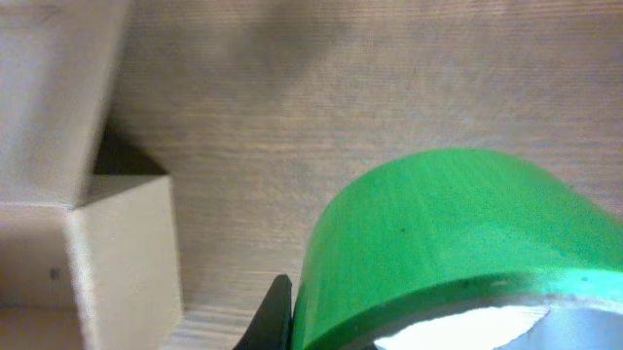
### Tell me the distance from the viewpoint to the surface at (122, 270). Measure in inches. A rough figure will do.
8 in.

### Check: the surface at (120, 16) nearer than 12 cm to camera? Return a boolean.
False

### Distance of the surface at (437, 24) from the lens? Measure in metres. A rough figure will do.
0.23 m.

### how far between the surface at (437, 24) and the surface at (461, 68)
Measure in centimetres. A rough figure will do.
4 cm.

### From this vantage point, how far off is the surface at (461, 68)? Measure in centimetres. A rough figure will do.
23 cm.

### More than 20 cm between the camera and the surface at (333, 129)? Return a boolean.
True

